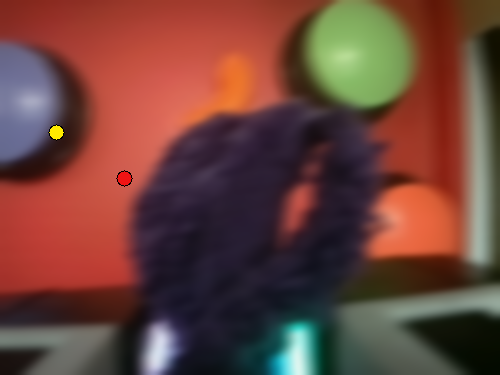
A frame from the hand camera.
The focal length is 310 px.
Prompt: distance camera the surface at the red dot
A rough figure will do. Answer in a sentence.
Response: In this image, the depth of the surface at the red dot is roughly 20 cm.

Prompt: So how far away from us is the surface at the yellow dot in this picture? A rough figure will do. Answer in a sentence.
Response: The surface at the yellow dot has a depth from the camera of 17 cm.

